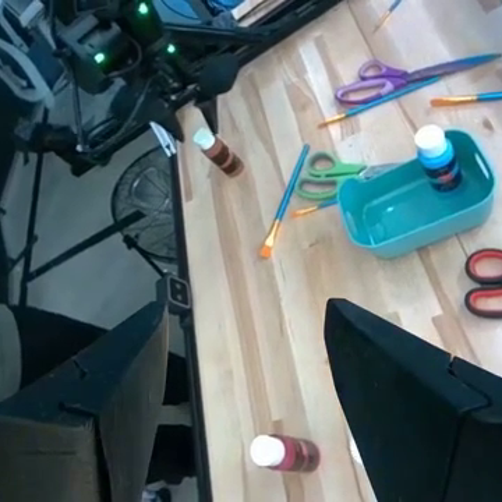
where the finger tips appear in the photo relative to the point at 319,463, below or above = above
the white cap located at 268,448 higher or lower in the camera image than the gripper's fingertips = lower
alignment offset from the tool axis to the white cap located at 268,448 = right 42 mm, down 273 mm
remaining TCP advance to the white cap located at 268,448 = 236 mm
